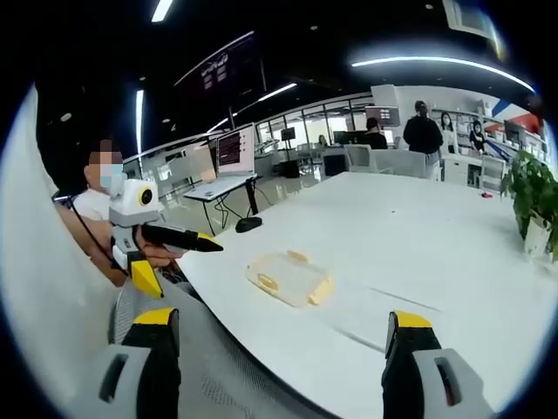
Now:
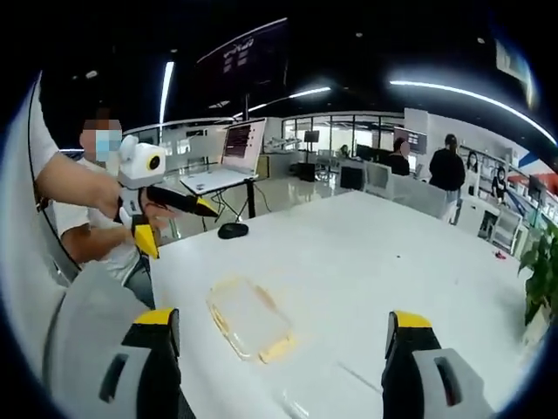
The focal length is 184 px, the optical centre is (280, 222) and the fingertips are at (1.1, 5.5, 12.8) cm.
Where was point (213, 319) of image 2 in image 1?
[258, 288]
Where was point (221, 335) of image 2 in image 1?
[270, 297]
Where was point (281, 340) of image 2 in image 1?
[323, 282]
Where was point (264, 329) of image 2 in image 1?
[305, 280]
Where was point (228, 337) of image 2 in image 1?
[278, 295]
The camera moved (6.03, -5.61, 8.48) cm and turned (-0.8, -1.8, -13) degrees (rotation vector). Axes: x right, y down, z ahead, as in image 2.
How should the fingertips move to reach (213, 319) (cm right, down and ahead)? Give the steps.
Same point in image 1: (258, 288)
Lens distortion: too large to triangulate
Estimated depth ≈ 28.3 cm
Right of the camera ≈ -12.1 cm
Down from the camera ≈ 17.6 cm
Offset = (right, down, depth) − fingertips = (-12.1, 17.6, 28.3) − (1.1, 5.5, 12.8) = (-13.2, 12.1, 15.5) cm
Would the fingertips close on that exact spot? no
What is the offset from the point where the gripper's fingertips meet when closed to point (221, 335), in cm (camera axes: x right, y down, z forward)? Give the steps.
Same point in image 1: (270, 297)
Lens distortion: too large to triangulate
Estimated depth ≈ 25.5 cm
Right of the camera ≈ -9.9 cm
Down from the camera ≈ 19.0 cm
Offset = (right, down, depth) − fingertips = (-9.9, 19.0, 25.5) − (1.1, 5.5, 12.8) = (-11.0, 13.5, 12.7) cm
Would the fingertips close on that exact spot? no
